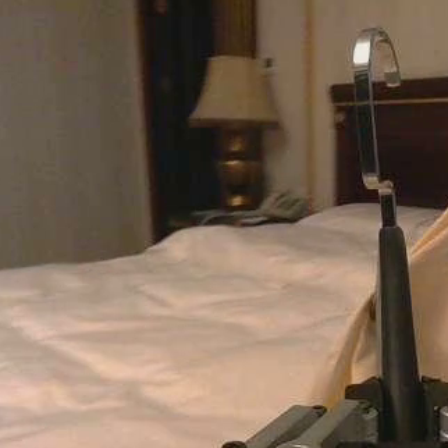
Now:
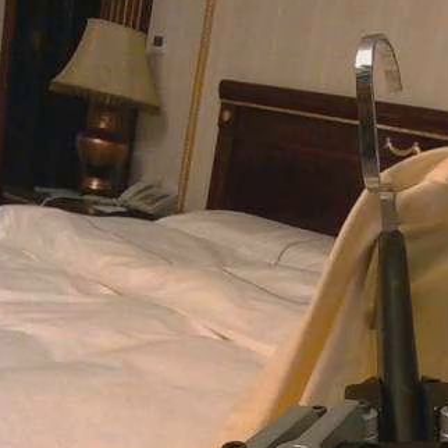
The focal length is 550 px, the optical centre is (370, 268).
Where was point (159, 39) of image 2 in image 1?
[269, 61]
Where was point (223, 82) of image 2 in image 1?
[332, 88]
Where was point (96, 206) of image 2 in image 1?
[242, 220]
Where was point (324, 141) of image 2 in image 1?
[434, 122]
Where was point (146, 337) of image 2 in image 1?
[323, 315]
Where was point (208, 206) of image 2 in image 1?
[336, 203]
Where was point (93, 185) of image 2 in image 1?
[236, 202]
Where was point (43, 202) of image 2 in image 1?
[202, 223]
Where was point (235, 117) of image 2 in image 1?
[349, 117]
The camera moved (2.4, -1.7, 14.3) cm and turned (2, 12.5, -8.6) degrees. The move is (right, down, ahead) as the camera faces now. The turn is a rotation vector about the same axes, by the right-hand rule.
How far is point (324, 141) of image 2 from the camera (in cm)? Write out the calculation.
In image 1: (434, 122)
Lens distortion: small
Without the rotation = (434, 122) rotated by (-2, -12.5, 8.6) degrees = (333, 145)
Shift in x = 333 - 324 = 9 px, too small to triangulate
Depth by eye ≈ 209.2 cm
